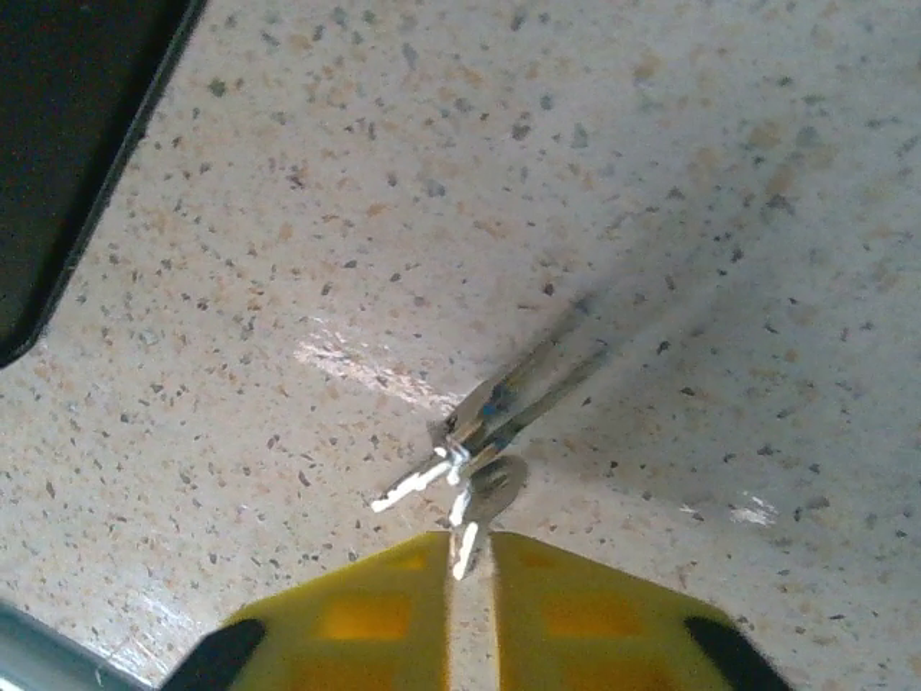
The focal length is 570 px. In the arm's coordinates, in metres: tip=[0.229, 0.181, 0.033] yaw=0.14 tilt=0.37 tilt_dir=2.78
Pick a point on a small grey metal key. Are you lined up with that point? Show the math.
Small grey metal key: at (490, 412)
Where the gripper would land: (508, 491)
Error right in the picture ~ -0.004 m
Error up in the picture ~ 0.017 m
Picture right, in the arm's axes = (cos(yaw), sin(yaw)) = (cos(0.14), sin(0.14)) = (0.990, 0.140)
Picture up, in the arm's axes = (-sin(yaw), cos(yaw)) = (-0.140, 0.990)
Move = error right * picture right + error up * picture up = -0.004 * (0.990, 0.140) + 0.017 * (-0.140, 0.990) = (-0.006, 0.016) m
Target = tip + move = (0.229, 0.181) + (-0.006, 0.016) = (0.223, 0.197) m
Distance to move = sqrt((-0.006)**2 + 0.016**2) = 0.017 m
Lined up (within 0.02 m)? 0.017 < 0.02, so yes
